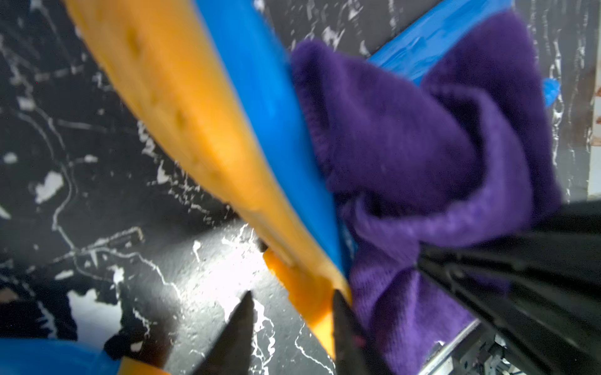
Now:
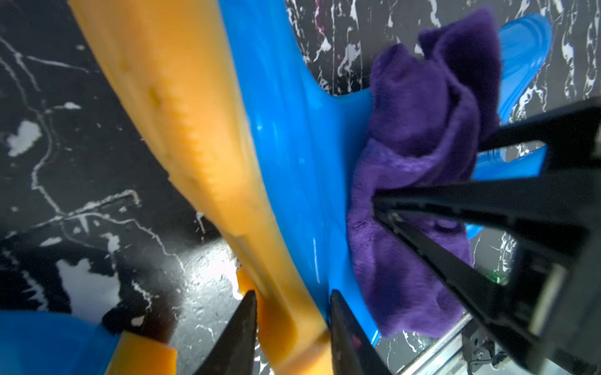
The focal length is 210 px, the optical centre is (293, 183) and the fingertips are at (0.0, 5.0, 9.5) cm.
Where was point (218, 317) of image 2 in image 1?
[211, 342]
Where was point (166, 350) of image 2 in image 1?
[162, 373]
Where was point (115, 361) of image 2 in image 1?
out of view
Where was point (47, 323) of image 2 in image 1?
[54, 350]
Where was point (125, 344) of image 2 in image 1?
[125, 369]
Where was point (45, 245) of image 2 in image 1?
[59, 278]
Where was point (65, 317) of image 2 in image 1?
[70, 344]
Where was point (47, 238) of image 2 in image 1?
[61, 272]
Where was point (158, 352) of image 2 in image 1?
[155, 373]
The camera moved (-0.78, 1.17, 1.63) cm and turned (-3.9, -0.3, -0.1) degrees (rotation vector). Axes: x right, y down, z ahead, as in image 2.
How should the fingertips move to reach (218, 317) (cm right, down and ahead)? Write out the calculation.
Same point in image 1: (211, 342)
Lens distortion: small
With the camera's turn undone = (211, 342) rotated by (3.9, 0.3, 0.1) degrees = (216, 320)
Parallax in y = 320 - 317 = 3 px, too small to triangulate
Estimated depth ≈ 13.1 cm
Right of the camera ≈ -4.7 cm
Down from the camera ≈ 7.9 cm
Offset = (right, down, depth) - fingertips = (-4.7, 7.9, 13.1) - (0.0, 5.0, 9.5) = (-4.7, 2.9, 3.6) cm
Would closing now pinch that exact spot? no
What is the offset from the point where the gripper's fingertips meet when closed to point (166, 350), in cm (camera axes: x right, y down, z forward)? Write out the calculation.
Same point in image 1: (162, 373)
Lens distortion: small
With the camera's turn undone = (162, 373) rotated by (3.9, 0.3, 0.1) degrees = (170, 348)
Parallax in x = 170 - 166 = 4 px, too small to triangulate
Estimated depth ≈ 10.7 cm
Right of the camera ≈ -6.5 cm
Down from the camera ≈ 8.0 cm
Offset = (right, down, depth) - fingertips = (-6.5, 8.0, 10.7) - (0.0, 5.0, 9.5) = (-6.5, 3.0, 1.2) cm
Would closing now pinch that exact spot? no
